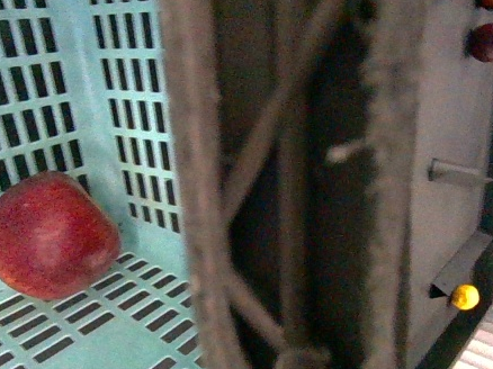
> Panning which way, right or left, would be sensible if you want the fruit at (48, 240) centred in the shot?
Left
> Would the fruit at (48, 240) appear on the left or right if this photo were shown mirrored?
Right
